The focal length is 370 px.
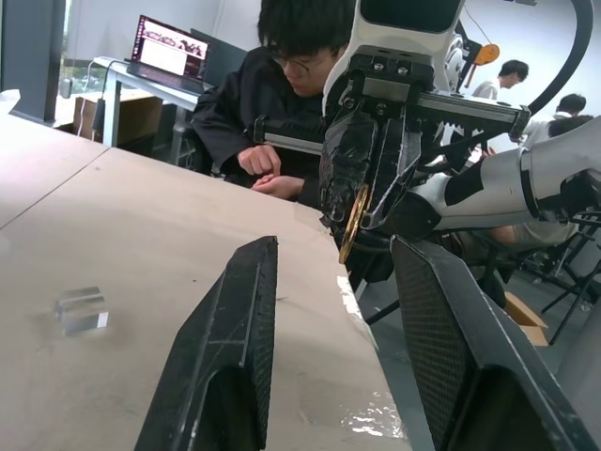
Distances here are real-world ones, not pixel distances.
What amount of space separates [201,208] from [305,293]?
21.0 centimetres

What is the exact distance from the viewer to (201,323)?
0.066 m

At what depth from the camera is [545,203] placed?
0.923ft

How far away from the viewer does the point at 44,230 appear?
0.369 m

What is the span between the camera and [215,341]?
61mm

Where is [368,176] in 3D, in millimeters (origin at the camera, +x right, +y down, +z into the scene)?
(21, -15, 116)

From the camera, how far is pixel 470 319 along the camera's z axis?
62 mm

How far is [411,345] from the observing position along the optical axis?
0.260 ft

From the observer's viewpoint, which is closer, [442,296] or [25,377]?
[442,296]

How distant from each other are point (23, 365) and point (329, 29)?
78.6 cm

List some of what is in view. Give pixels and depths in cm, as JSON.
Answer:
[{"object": "person", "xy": [283, 85], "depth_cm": 90.8}, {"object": "coin", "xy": [354, 221], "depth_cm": 10.1}]

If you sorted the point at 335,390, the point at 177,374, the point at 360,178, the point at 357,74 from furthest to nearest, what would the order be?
1. the point at 335,390
2. the point at 357,74
3. the point at 360,178
4. the point at 177,374

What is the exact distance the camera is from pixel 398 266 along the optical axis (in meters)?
0.095

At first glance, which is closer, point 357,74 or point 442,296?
point 442,296

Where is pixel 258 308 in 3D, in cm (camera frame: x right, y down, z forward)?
(-0.8, 1.5, 6.7)

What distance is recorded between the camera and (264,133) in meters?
0.202

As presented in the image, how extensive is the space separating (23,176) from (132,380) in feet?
1.081
